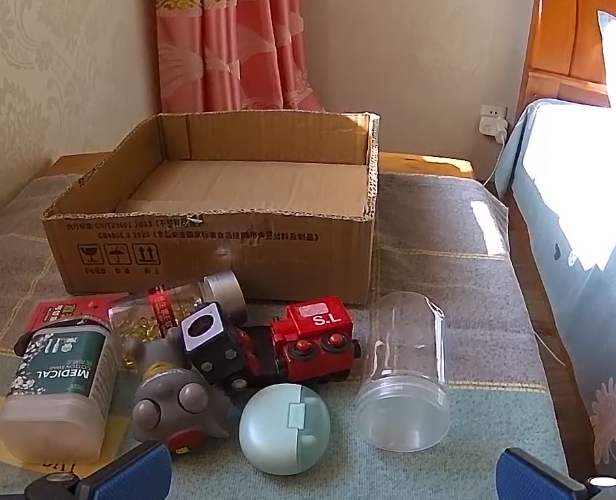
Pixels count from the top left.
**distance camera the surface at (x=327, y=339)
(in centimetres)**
Maybe 30.3 centimetres.

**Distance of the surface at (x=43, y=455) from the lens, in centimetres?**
Around 25.7 centimetres.

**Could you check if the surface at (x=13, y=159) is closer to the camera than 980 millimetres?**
yes

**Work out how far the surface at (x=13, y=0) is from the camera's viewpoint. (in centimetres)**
I'd say 51.2 centimetres.

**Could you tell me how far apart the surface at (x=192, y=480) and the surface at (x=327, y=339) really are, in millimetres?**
The distance is about 116 millimetres.

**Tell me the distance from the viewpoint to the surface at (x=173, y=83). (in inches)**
39.7 inches.

